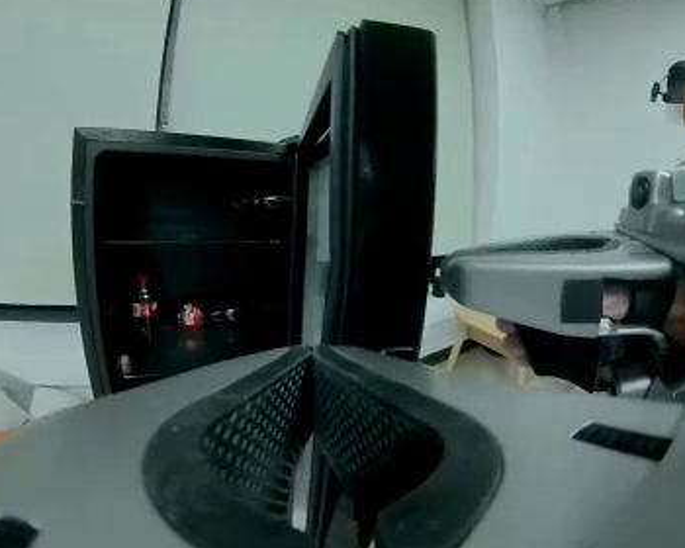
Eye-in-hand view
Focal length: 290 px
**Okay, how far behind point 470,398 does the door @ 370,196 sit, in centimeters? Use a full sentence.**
Seen from the camera, the door @ 370,196 lies further off than point 470,398 by about 4.9 cm.

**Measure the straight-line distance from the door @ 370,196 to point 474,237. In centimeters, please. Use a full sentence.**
Point 474,237 lies at a distance from the door @ 370,196 of about 188.3 cm.

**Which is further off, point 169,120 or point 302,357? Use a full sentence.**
Comparing point 302,357 and point 169,120, the more distant object is point 169,120.

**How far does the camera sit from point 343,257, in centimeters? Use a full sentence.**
From the viewpoint of this photo, point 343,257 is 13.1 cm away.

